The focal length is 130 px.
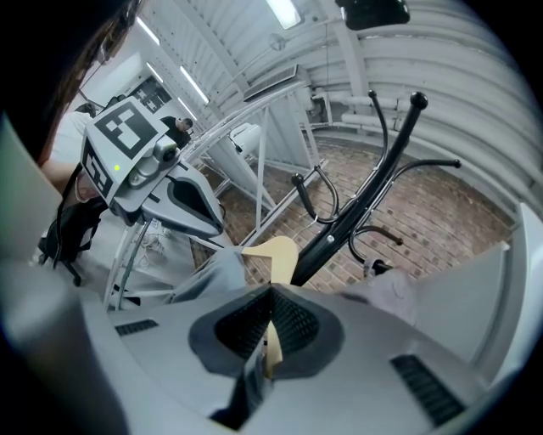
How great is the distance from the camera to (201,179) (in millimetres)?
164

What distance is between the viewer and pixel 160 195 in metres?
0.118

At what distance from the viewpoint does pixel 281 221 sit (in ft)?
3.032

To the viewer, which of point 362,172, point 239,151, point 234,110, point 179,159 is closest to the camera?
point 179,159

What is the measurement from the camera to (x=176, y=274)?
2.365ft

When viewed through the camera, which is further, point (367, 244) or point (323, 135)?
point (323, 135)

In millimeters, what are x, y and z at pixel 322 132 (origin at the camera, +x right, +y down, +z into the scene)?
(623, -1062, 1345)

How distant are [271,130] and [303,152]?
1.031 feet

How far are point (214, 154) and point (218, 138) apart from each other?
534mm

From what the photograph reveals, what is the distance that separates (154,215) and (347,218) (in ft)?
0.922

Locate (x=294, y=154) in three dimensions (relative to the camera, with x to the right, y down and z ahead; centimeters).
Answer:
(17.7, -50.0, 93.0)

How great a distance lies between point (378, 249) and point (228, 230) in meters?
1.104

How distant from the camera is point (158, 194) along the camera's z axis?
0.117 m

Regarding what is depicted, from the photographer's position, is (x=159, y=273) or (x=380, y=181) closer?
(x=380, y=181)

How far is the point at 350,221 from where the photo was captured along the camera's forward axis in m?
0.211

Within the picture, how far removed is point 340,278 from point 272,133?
3.518 feet

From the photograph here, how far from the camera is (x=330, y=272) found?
0.606m

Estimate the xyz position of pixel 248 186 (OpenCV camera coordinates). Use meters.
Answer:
(-0.199, -0.266, 1.039)

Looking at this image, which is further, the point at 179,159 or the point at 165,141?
the point at 179,159

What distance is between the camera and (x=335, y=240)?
21.2 centimetres

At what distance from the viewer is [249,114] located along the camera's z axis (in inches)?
18.01

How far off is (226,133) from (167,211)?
1.585 ft

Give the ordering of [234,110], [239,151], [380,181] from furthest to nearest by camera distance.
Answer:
[234,110], [239,151], [380,181]
